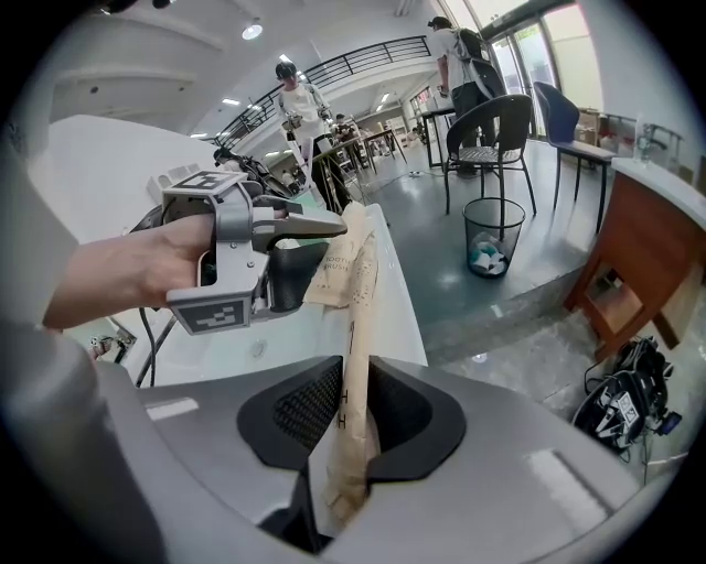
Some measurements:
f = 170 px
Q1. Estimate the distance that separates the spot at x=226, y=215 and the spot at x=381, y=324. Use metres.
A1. Estimated: 0.150 metres.

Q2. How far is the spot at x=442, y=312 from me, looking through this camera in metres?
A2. Close to 0.614 metres.

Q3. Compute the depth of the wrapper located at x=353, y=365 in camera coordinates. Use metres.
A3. Roughly 0.075 metres from the viewpoint.

